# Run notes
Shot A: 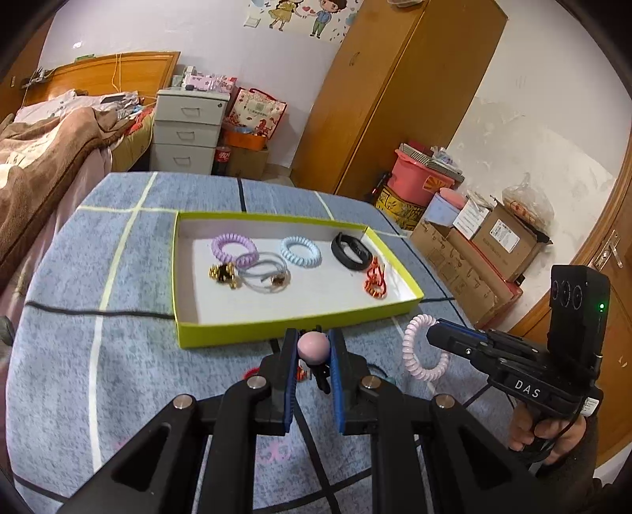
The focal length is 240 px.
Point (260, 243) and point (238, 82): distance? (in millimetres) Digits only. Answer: 1620
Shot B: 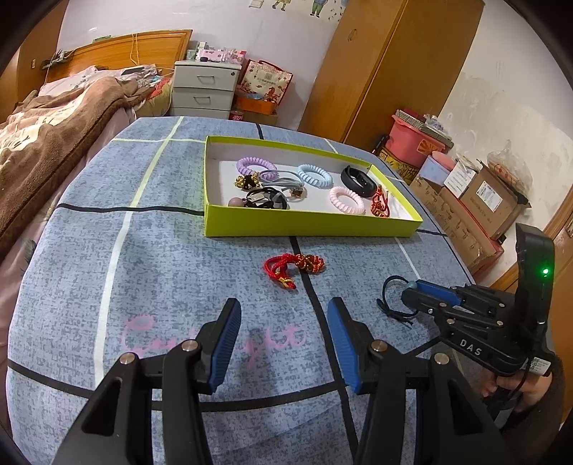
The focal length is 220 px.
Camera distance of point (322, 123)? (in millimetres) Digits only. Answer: 1283
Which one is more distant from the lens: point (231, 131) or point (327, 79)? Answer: point (327, 79)
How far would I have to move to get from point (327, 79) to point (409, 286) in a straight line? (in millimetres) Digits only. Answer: 1588
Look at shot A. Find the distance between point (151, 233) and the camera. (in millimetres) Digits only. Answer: 237
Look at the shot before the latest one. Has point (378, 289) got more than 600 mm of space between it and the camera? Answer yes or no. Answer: no
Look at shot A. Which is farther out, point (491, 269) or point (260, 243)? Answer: point (491, 269)
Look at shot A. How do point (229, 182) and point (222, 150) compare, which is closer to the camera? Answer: point (229, 182)
